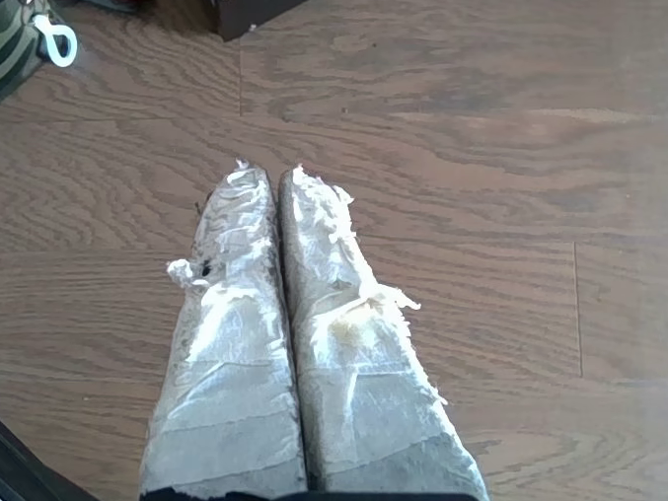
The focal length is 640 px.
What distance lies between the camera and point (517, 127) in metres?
0.66

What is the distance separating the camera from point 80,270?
59.6cm

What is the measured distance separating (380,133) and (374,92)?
4.2cm

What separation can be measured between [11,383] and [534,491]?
0.51 m

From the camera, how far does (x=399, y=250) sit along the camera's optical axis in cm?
63.6

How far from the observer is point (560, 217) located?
65.8cm

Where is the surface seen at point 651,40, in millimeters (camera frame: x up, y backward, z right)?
(206, -680, 304)

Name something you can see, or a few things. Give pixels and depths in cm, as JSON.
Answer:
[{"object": "wooden floor", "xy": [473, 166], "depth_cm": 65.0}]

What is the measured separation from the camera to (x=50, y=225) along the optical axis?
1.951 feet

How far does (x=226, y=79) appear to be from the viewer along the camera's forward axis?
62.7 centimetres

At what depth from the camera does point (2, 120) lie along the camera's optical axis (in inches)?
23.39

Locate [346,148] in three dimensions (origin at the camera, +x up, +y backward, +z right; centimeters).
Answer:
(10.0, -63.7, 0.9)

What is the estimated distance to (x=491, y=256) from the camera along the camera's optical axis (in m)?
0.65

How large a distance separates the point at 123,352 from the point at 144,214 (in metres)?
0.14

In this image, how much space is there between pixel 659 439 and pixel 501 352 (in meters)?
0.17
